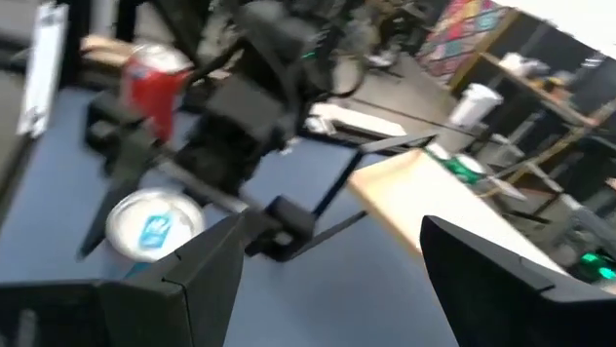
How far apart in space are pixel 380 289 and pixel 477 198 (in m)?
0.176

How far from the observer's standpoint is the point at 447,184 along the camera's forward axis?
15.71 inches

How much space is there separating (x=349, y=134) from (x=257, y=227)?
1.712 ft

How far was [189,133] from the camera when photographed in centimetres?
22.4

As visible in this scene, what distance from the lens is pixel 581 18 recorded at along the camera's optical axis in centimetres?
316.7

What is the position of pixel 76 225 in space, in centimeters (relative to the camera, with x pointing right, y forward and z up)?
(-22.2, 29.9, -5.0)

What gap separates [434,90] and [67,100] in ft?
16.904

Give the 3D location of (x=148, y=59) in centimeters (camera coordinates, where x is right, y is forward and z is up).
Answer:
(-17.3, 34.0, 12.3)

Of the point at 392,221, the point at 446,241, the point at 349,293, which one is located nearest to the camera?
the point at 446,241

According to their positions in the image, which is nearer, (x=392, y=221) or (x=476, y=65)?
(x=392, y=221)

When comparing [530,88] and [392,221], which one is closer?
[392,221]

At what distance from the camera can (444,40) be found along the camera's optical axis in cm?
408.7

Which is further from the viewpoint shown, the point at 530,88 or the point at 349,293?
the point at 530,88

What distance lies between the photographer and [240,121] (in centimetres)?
21.0

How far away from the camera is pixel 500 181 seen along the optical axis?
3.201 meters

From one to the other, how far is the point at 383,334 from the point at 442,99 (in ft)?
16.915

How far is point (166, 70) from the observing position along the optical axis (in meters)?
0.345

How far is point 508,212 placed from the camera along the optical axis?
115.27 inches

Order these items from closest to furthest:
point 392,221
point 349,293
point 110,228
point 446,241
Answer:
point 446,241 < point 110,228 < point 392,221 < point 349,293

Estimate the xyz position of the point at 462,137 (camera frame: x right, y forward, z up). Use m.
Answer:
(2.014, 4.075, 0.464)

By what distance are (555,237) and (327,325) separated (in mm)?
3165

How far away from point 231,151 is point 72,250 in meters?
0.189

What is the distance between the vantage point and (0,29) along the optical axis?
0.428 meters
